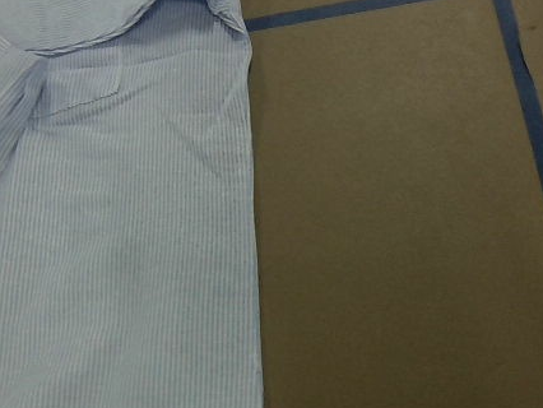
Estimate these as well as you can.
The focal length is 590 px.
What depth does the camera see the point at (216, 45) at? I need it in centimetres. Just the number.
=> 36.9
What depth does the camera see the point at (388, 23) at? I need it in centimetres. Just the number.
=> 36.0
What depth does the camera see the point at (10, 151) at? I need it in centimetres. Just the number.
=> 36.4
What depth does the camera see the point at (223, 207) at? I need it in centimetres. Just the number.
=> 32.8
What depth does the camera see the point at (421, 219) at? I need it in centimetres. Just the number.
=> 30.8
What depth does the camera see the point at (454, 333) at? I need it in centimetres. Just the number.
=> 28.3
